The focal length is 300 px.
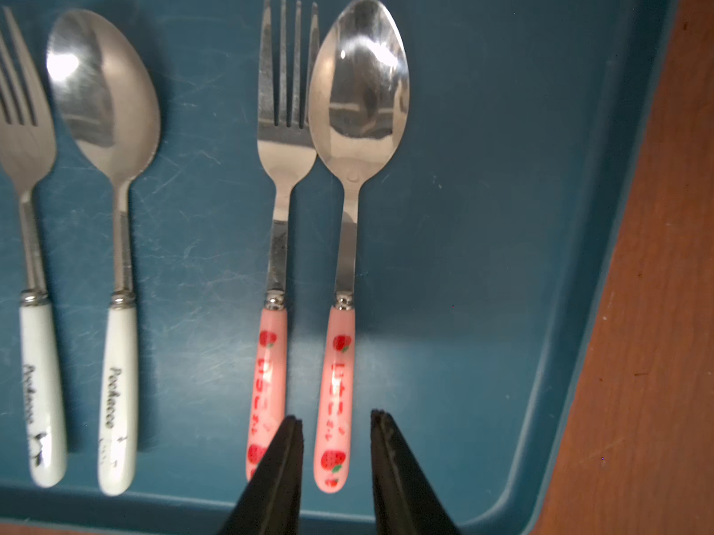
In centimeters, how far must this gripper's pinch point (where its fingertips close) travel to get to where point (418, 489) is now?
3.2

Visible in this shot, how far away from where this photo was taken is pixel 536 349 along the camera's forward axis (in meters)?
0.14

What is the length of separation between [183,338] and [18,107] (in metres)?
0.10

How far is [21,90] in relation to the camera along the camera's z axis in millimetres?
105

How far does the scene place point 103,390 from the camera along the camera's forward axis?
12.0cm

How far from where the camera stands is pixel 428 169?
124mm

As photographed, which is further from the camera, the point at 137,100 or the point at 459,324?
the point at 459,324

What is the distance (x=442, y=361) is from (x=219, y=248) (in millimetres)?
109

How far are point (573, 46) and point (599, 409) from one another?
5.93 inches

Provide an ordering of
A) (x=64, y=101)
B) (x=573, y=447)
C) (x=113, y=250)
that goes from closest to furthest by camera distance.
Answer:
(x=64, y=101) < (x=113, y=250) < (x=573, y=447)

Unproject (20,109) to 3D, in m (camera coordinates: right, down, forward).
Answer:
(-0.129, -0.057, 0.107)

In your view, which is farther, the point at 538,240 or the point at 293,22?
the point at 538,240

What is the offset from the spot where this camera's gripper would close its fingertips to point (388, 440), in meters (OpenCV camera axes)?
(0.013, -0.004, -0.010)

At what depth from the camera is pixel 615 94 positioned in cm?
12.2

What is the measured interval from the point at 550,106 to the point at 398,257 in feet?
0.27

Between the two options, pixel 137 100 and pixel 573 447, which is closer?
pixel 137 100

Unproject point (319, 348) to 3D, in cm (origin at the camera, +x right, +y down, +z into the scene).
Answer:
(-1.7, 3.4, 13.5)

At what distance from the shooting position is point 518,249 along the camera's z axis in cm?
13.2

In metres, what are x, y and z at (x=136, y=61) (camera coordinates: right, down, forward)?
(-0.078, -0.068, 0.100)

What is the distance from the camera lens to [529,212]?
13.0cm

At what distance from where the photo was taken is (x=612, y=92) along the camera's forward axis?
4.82 inches

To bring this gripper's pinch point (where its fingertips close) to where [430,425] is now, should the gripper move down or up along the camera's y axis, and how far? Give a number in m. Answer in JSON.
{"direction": "down", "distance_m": 0.020}

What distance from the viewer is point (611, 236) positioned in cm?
12.2

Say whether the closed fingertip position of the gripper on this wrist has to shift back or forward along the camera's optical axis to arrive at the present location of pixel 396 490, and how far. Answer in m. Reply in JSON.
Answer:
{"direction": "back", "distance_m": 0.022}

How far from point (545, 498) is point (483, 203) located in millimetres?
146

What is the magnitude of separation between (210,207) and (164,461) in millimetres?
116

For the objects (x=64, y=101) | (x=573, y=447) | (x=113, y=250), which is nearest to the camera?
(x=64, y=101)
